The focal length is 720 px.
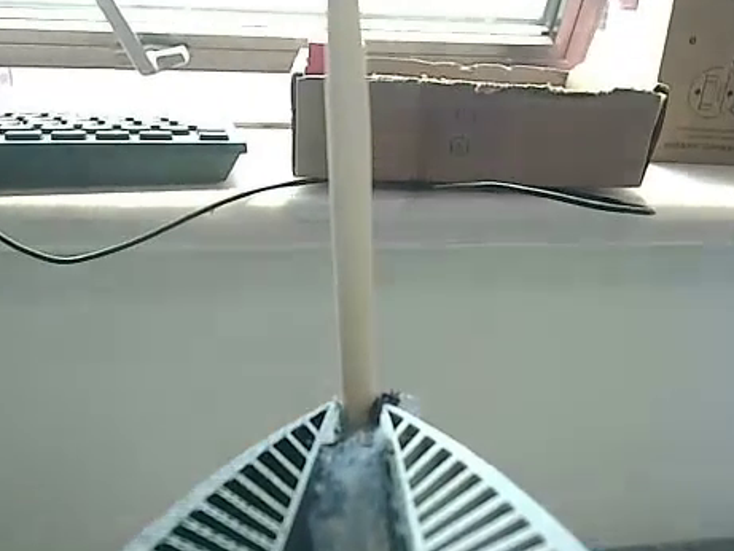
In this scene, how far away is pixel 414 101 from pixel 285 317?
14.0 centimetres

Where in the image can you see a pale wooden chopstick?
(351, 169)

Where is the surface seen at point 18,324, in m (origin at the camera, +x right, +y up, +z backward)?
(-0.187, -0.026, -0.387)

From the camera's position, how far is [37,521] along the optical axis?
1.416 ft

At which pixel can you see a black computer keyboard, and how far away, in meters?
(43, 145), 0.336 meters

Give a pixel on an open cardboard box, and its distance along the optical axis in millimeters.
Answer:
[497,128], 362 millimeters

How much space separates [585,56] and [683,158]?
0.32 metres

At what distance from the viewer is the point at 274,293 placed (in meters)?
0.40

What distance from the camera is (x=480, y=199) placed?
1.227 ft

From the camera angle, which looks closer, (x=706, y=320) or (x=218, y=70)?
(x=706, y=320)

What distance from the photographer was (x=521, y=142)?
14.42 inches

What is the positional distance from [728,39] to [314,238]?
0.904 ft

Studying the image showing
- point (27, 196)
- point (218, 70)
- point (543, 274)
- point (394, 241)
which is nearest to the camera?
point (27, 196)

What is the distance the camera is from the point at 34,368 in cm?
39.8

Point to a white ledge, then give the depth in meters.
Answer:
(271, 218), 0.356 meters

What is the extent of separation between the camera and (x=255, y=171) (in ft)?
1.23

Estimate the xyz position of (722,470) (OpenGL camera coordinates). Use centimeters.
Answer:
(24.9, -13.7, -50.0)

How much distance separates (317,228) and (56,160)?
12.6cm

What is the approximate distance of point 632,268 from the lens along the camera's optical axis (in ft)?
1.40

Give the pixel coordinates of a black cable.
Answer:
(61, 258)

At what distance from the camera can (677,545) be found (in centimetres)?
52.0

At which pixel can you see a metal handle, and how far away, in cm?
(126, 29), 62.5 cm

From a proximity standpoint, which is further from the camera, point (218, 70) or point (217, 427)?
point (218, 70)
